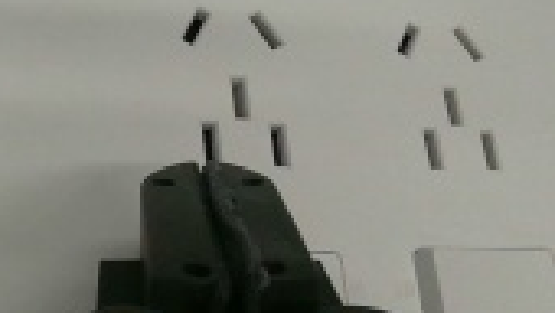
what is distance between the white power strip at (504, 154) and the spot at (24, 154)
(Unit: centimeters)
Somewhere around 9.2 cm.
What's the depth of the white power strip at (504, 154) in this frame? (Unit: centimeters)
It's roughly 14.8 cm from the lens.
Range to the spot at (27, 177)? (Unit: centimeters)
Depth: 11.0 cm.
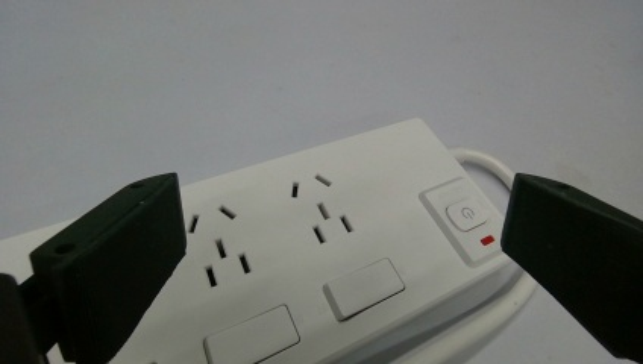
what is distance between the power button at (464, 213) and the strip at (326, 244)
(Unit: centimeters)
Somewhere around 6.4 cm.
What's the depth of the power button at (464, 213) in this frame? (Unit: centimeters)
It's roughly 14.5 cm from the lens.
Range to the spot at (278, 226)? (Unit: centimeters)
Depth: 13.4 cm.
